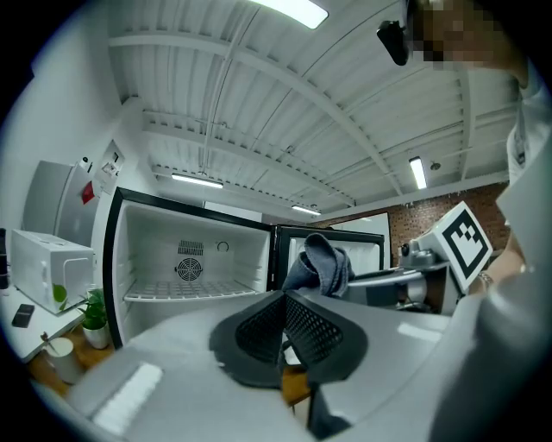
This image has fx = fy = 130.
Question: Estimate the extra distance from the camera to the spot at (266, 185) compared with the spot at (359, 168).
Options: 194 cm | 112 cm | 65 cm
Answer: 112 cm

Question: Tell me the distance from the viewpoint to the spot at (301, 183).
Options: 330 cm | 585 cm
Answer: 330 cm

Question: Depth reading at the spot at (334, 163)?
Options: 243 cm | 169 cm | 117 cm
Answer: 243 cm

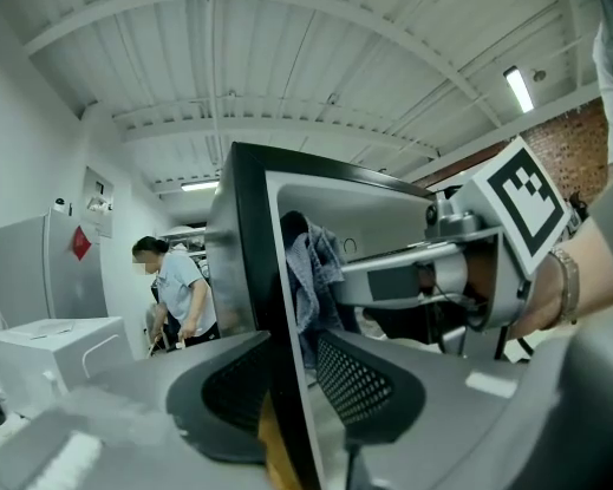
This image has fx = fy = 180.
Question: Estimate the extra distance from the camera to the spot at (184, 208) compared with the spot at (299, 86).
Options: 404 cm | 187 cm
Answer: 187 cm

Question: Tell me the distance from the viewpoint to the spot at (344, 106).
Options: 199 cm | 131 cm | 304 cm
Answer: 199 cm

Question: Depth reading at the spot at (339, 110)?
Options: 205 cm | 119 cm
Answer: 205 cm

